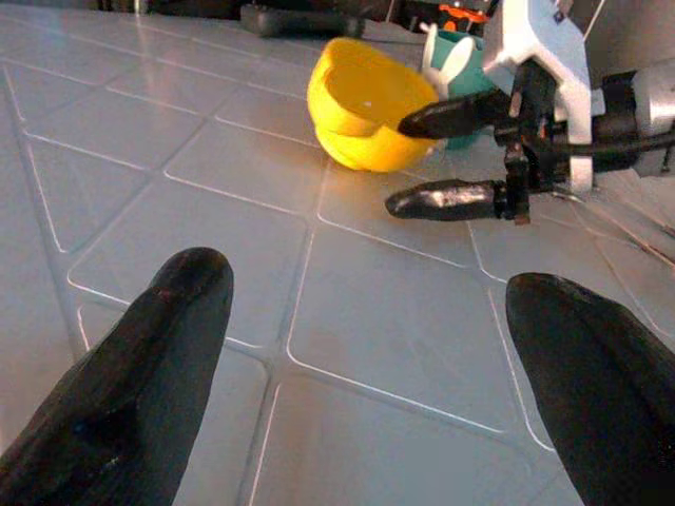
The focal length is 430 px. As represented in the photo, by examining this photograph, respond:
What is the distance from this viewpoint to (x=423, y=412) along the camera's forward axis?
170mm

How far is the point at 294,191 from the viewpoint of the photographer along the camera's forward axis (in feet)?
0.938

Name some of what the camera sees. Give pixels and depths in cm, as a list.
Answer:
- yellow bowl [365,105]: 32.2 cm

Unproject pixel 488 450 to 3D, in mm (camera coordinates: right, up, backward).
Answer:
(56, -76, -162)

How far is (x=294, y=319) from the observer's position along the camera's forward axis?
196 mm

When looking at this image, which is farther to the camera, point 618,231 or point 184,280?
point 618,231

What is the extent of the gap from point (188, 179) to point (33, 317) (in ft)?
0.420

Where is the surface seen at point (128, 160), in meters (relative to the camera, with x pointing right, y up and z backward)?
(-0.139, 0.059, -0.276)

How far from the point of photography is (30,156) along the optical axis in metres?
0.259

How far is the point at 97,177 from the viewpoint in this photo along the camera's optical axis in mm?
255

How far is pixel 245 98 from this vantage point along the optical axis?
399mm

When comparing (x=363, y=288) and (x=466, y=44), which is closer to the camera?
(x=363, y=288)

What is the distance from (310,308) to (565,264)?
0.602 feet

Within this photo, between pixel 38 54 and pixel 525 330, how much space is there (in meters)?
0.479

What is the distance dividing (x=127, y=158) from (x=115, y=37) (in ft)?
0.948

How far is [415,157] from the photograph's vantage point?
29.5 centimetres

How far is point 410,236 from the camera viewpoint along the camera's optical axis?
27.0cm
